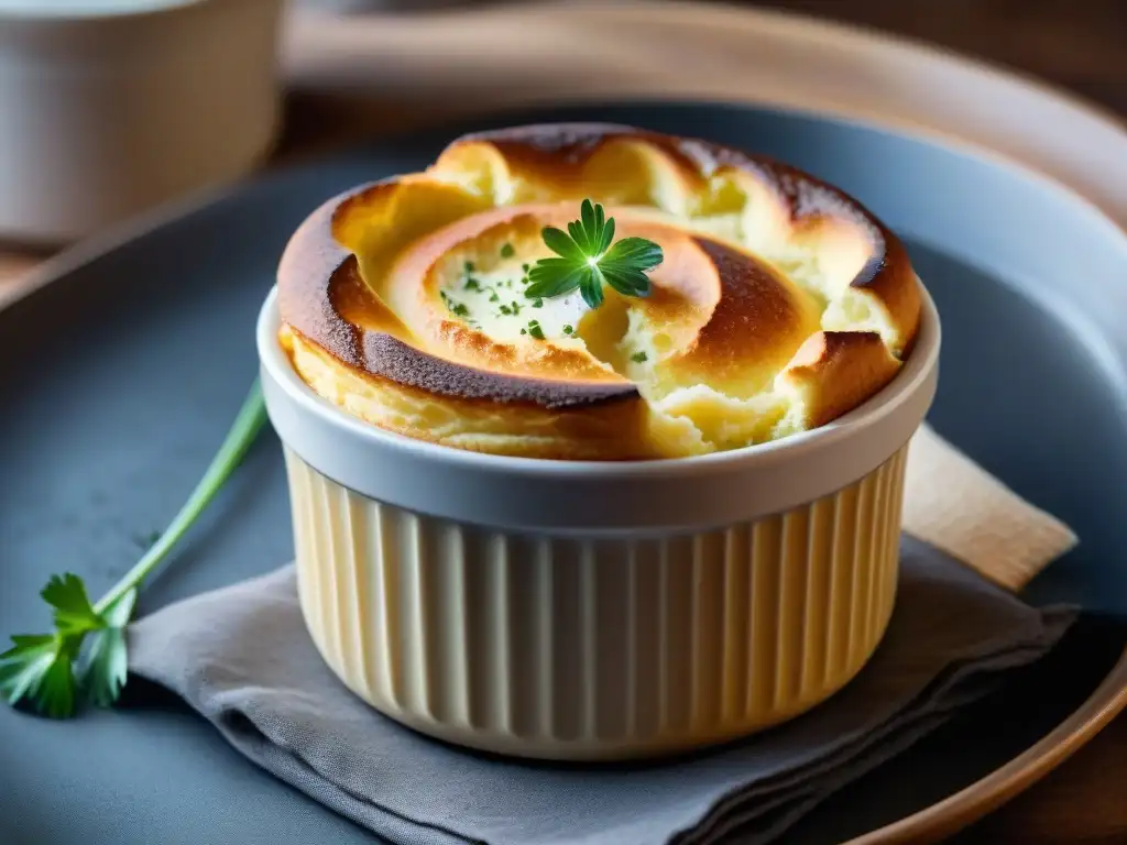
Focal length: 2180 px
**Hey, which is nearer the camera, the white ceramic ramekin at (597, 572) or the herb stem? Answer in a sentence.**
Of the white ceramic ramekin at (597, 572) and the herb stem, the one in front from the camera's view is the white ceramic ramekin.

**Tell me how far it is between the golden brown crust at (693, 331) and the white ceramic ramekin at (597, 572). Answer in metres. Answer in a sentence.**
The segment joining the golden brown crust at (693, 331) and the white ceramic ramekin at (597, 572) has a length of 0.038 m.

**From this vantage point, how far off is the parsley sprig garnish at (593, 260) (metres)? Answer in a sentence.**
The distance between the camera and the parsley sprig garnish at (593, 260) comes out to 0.319 m.

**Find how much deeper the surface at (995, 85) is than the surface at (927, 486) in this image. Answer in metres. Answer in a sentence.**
Relative to the camera, the surface at (995, 85) is deeper than the surface at (927, 486) by 0.135 m.

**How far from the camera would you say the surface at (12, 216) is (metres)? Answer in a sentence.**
From the viewpoint of this photo, the surface at (12, 216) is 0.449 m away.

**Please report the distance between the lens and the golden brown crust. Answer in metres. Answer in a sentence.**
Seen from the camera, the golden brown crust lies at a depth of 0.310 m.

